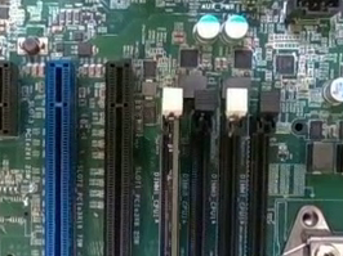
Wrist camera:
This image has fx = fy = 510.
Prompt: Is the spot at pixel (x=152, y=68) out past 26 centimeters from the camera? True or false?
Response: false

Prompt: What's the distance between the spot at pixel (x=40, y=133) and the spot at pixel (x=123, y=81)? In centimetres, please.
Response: 3.6

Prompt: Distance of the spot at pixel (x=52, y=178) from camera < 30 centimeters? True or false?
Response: true

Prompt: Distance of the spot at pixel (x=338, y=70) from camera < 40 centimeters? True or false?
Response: true

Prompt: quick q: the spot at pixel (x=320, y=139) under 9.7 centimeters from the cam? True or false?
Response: false

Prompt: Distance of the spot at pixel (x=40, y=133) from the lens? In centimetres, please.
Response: 18.1

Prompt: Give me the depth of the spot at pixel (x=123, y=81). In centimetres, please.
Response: 17.3

